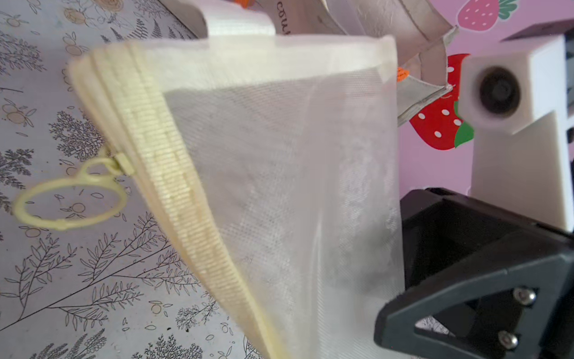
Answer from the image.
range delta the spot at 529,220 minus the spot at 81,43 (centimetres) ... -19.7
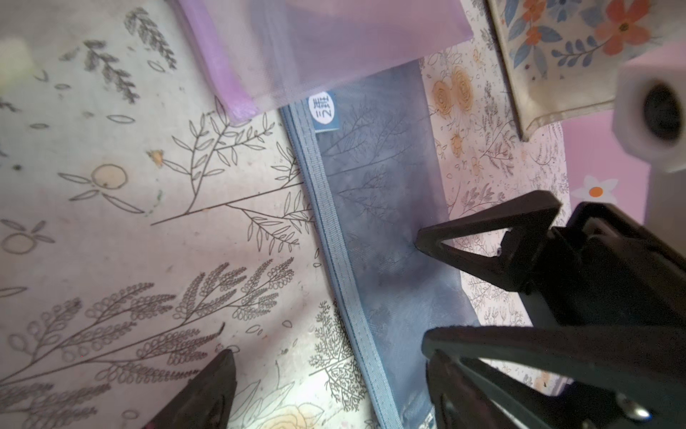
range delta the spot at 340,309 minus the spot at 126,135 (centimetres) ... 4.7
